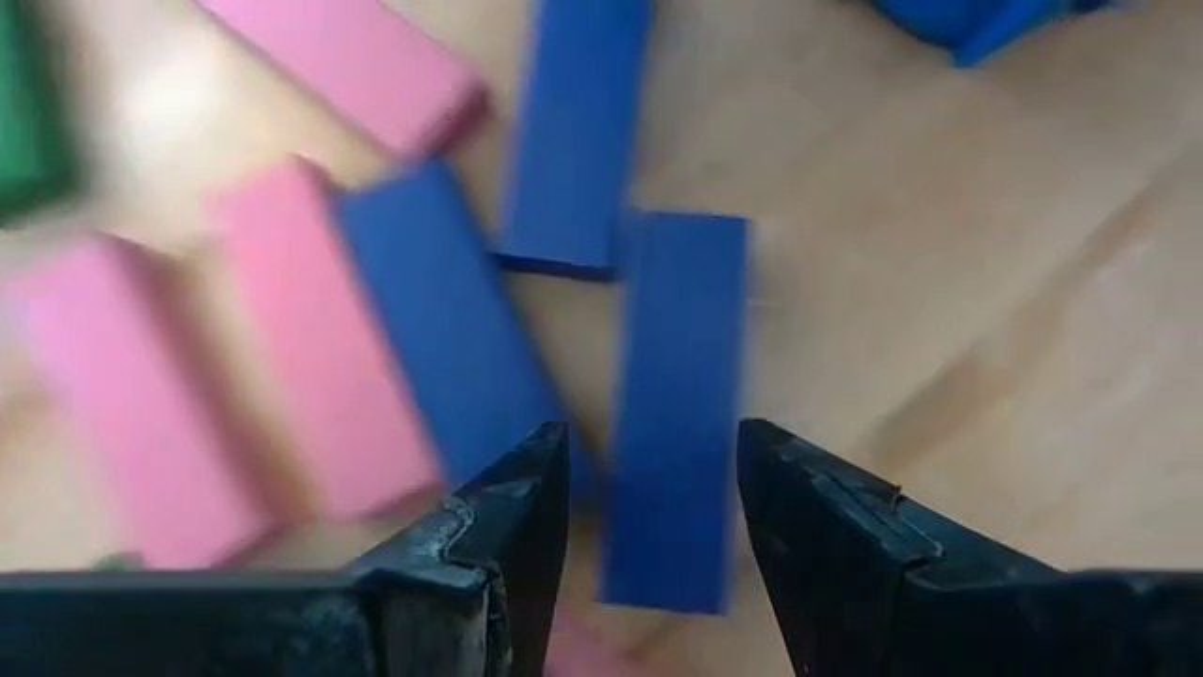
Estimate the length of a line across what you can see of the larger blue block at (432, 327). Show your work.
Real span ≈ 2.3 cm
Edges: (392, 345), (506, 296)
Span in the image = √((506 − 392)² + (345 − 296)²) = 124 px
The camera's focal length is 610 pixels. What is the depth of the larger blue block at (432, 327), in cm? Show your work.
Depth = focal length × real span ÷ span in the image = 610 × 2.3 ÷ 124 = 11.3 cm
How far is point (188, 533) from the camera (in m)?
0.109
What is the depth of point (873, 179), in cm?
12.8
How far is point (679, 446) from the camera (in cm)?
10.5
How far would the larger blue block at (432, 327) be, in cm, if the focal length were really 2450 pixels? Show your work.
Depth = focal length × real span ÷ span in the image = 2450 × 2.3 ÷ 124 = 45.4 cm
